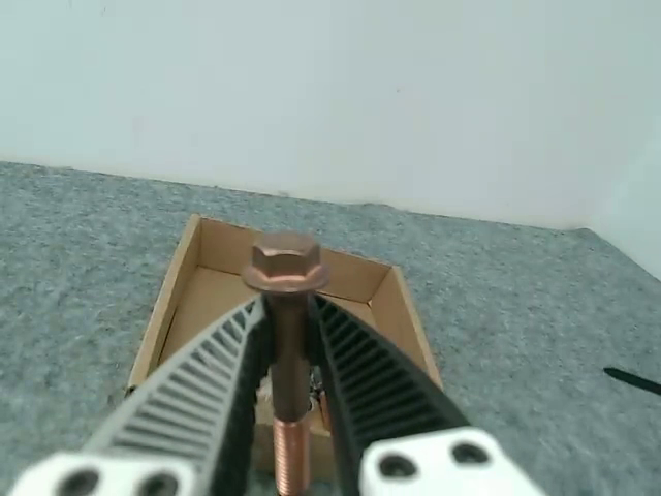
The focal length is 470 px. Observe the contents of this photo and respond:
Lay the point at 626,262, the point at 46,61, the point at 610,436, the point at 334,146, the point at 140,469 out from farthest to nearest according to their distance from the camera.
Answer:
the point at 626,262
the point at 334,146
the point at 46,61
the point at 610,436
the point at 140,469

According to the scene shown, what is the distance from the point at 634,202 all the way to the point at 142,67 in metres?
0.663

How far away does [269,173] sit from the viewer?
0.504 meters

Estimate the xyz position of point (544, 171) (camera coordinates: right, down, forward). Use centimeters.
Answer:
(28.2, -10.4, 61.5)

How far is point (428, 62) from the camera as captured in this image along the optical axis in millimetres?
488

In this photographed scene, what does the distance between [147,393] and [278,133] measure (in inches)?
16.53

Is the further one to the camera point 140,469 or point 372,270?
point 372,270

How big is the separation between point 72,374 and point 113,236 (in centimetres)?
15.7

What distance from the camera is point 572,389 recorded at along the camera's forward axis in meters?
0.364

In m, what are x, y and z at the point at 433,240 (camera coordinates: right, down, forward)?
(0.122, -0.011, 0.553)

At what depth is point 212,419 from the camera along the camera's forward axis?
87 mm

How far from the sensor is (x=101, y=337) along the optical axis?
275mm

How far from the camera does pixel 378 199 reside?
0.563 metres

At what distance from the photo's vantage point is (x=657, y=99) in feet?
1.996

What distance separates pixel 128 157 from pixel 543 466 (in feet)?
1.399

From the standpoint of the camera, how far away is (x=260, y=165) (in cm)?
49.7

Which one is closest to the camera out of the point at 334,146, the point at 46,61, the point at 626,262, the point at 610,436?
the point at 610,436

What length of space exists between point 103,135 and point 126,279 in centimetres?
17.8

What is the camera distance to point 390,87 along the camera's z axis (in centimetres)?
49.2

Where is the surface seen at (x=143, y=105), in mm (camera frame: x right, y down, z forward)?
(-173, -133, 433)

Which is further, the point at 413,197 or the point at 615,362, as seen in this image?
the point at 413,197

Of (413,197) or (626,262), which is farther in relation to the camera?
(626,262)

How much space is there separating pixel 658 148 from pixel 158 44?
648mm
